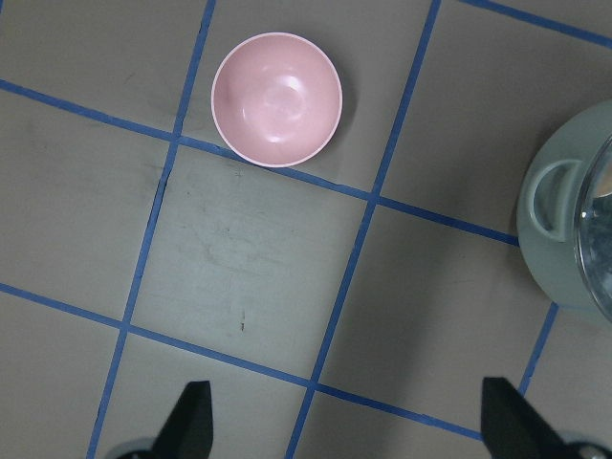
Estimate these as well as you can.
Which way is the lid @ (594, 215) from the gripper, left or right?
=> Right.
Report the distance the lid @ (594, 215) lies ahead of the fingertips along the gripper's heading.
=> Approx. 23.6cm.
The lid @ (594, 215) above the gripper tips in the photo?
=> Yes.
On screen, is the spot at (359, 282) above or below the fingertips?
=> Above.
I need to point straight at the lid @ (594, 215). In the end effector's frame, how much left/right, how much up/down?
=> 24.1cm to the right, then 4.6cm up.
